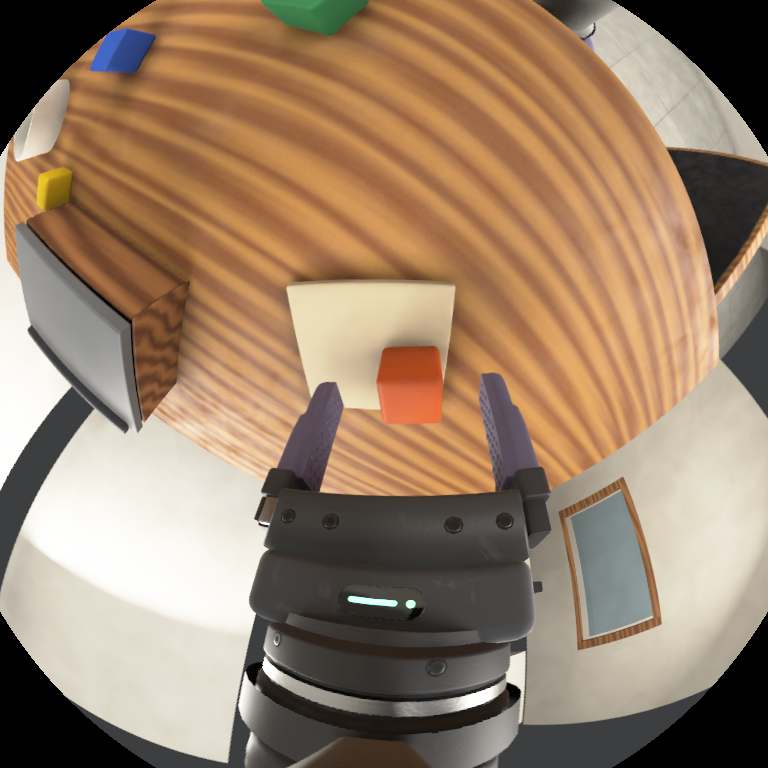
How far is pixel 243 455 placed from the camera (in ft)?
0.972

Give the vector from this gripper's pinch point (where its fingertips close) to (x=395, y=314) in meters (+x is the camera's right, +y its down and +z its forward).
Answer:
(-0.005, -0.044, 0.024)

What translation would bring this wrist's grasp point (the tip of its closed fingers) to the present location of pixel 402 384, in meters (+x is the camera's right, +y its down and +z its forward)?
(-0.002, -0.003, 0.011)

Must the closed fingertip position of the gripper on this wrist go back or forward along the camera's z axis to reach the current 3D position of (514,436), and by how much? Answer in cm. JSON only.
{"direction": "back", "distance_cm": 4.3}

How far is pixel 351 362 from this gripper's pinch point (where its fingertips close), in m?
0.062

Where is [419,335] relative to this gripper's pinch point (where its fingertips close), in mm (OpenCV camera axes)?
(10, -33, 31)

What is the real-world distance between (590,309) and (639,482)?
8.790 ft

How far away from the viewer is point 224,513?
1261 mm

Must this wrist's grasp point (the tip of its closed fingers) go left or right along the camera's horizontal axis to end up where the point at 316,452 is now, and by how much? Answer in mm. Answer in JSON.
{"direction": "left", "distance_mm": 39}

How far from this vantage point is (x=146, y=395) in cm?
16.7

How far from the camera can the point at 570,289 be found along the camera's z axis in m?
0.134

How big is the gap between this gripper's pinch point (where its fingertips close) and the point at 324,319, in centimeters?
7.2

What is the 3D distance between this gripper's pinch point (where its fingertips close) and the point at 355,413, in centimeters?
10.2

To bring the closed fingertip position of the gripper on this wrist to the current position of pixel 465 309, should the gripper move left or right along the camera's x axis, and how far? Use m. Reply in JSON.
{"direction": "right", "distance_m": 0.038}

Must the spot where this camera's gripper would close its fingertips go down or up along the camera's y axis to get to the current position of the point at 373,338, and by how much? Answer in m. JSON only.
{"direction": "up", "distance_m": 0.031}

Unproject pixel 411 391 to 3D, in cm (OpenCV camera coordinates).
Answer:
(1.5, 0.4, 14.3)

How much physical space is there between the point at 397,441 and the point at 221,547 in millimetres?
1544

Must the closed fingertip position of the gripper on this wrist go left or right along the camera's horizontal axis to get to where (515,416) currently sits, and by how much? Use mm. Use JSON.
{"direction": "right", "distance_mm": 38}

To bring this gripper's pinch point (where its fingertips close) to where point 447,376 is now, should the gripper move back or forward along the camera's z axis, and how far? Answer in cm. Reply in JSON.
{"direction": "forward", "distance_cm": 5.9}

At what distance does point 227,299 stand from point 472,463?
26.2 centimetres
